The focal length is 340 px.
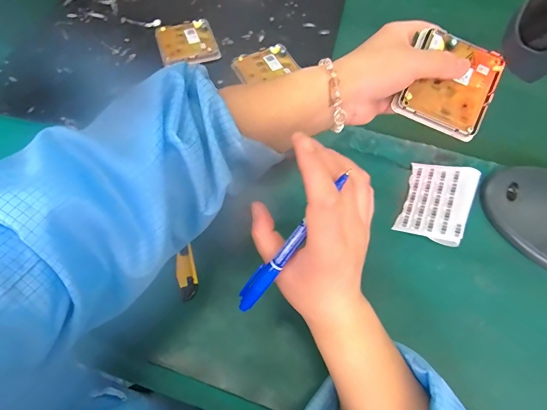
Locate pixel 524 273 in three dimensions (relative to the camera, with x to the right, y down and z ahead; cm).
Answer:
(26.6, 7.2, 36.0)

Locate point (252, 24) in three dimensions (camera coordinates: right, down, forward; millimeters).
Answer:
(-33, -275, 516)

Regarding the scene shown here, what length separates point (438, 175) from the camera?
0.384 meters

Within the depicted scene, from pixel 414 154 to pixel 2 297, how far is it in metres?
0.407

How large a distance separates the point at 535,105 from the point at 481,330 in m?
0.325

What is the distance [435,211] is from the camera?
0.368 m

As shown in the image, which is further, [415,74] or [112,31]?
[112,31]

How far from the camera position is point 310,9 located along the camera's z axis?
20.86 inches

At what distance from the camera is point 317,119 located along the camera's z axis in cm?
28.8

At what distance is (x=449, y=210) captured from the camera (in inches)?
14.25

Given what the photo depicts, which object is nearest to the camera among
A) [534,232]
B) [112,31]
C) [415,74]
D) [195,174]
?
[195,174]

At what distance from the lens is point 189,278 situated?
13.64 inches

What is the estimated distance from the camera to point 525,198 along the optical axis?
0.380 m

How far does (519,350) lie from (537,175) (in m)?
0.197

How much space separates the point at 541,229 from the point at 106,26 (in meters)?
0.632

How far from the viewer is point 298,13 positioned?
1.723ft

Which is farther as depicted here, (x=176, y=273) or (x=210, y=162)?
(x=176, y=273)

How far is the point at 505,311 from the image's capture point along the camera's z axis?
1.135ft

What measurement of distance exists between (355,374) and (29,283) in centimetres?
23.0

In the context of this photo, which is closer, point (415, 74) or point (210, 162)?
point (210, 162)

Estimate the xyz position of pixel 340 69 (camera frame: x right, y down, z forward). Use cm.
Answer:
(5.4, -11.0, 27.5)

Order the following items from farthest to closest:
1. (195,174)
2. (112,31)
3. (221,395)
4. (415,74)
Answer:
(112,31), (221,395), (415,74), (195,174)

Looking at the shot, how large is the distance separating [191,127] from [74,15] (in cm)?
44.3
